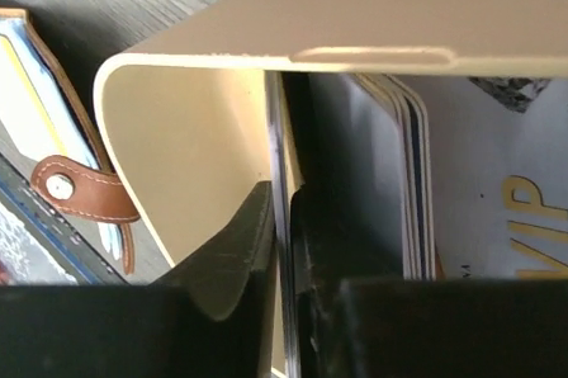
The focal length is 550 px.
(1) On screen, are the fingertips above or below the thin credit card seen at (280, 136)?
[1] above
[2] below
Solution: 2
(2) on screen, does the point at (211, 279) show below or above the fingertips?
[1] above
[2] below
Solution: 2
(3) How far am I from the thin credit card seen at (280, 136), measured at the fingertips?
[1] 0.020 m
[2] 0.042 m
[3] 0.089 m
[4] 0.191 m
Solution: 2
